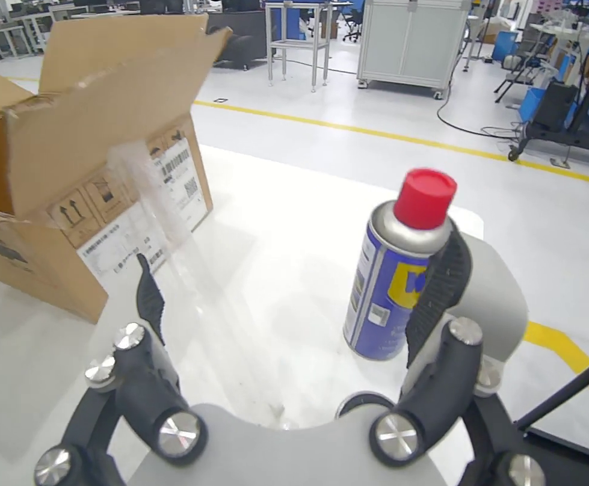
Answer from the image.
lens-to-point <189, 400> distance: 0.27 m
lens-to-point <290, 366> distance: 0.29 m
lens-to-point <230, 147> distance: 2.15 m
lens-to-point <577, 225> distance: 1.40 m
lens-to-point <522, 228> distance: 1.40 m
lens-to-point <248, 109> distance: 2.73 m
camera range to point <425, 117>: 2.55 m
